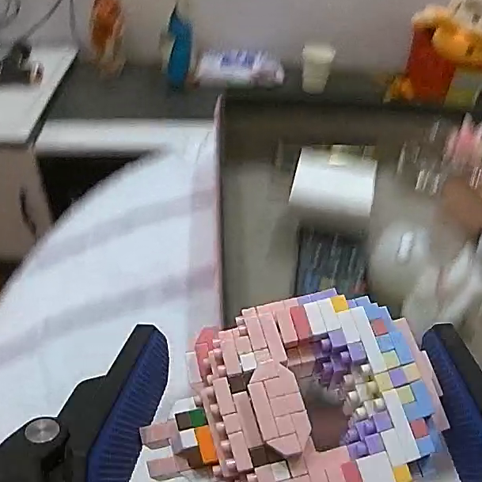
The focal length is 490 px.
### In a pixel editor, which arrow, right or left, would you hold to drag a marker placed on the block toy over to the white charger block near (330,195)?
right

### If the camera's view of one object were obstructed by the other after lining them up, which would be getting obstructed, the block toy or the white charger block near (330,195)?
the white charger block

### Which direction, right or left, is a sideways-moving arm going if it passes over the white charger block near (330,195) before the block toy?
left

### A rope from the camera is just long enough to reach the block toy. Would it reach the white charger block near (330,195) too?
no

